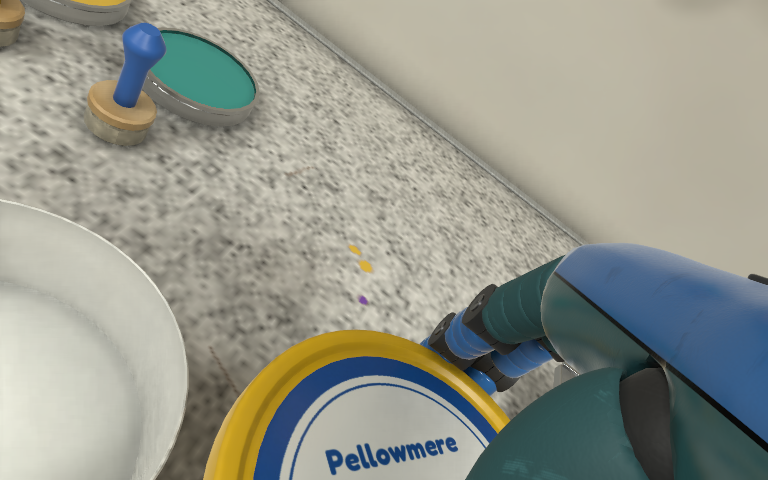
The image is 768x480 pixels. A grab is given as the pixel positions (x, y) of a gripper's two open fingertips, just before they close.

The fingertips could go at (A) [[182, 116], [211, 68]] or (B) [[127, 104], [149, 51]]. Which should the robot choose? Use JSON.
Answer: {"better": "B", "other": "misses"}

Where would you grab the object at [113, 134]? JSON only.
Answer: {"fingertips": [[93, 56], [173, 89]]}

